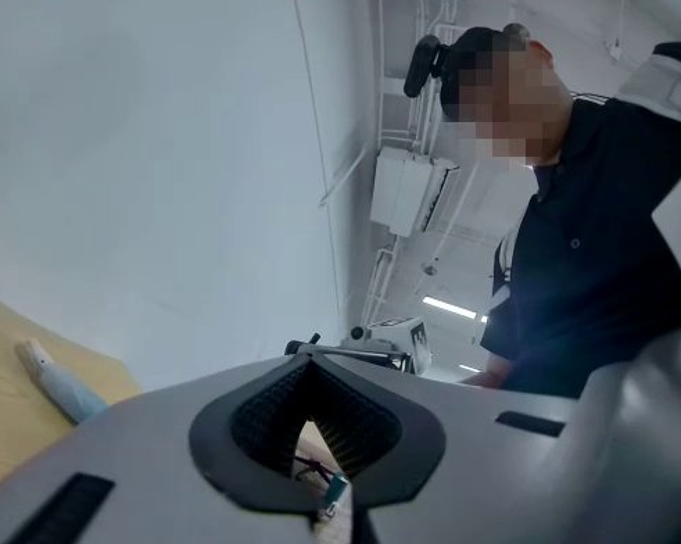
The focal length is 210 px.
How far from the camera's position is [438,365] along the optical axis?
7254 mm

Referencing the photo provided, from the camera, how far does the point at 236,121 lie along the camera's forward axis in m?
0.570

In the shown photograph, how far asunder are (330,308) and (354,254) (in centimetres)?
93.2

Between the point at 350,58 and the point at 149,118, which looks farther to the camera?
the point at 350,58

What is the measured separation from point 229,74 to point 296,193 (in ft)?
2.349

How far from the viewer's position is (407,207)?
2.222 meters

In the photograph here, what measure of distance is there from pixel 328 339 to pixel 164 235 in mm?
3316

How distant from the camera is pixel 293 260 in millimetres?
1386

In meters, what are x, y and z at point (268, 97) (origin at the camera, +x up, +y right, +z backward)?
(0.714, -0.275, -0.653)

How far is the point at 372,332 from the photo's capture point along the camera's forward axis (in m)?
0.270

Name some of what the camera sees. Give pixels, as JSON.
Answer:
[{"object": "umbrella", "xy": [65, 386]}]

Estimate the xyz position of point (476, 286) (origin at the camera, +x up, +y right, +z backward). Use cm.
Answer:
(-33.7, 276.1, -401.5)

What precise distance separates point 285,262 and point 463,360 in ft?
24.720

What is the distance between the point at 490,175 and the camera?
2120 mm

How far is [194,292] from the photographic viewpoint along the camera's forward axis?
67.8cm

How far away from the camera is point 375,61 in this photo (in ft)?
4.111

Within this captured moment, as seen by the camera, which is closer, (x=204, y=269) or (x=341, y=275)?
(x=204, y=269)

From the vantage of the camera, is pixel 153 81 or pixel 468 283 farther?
pixel 468 283
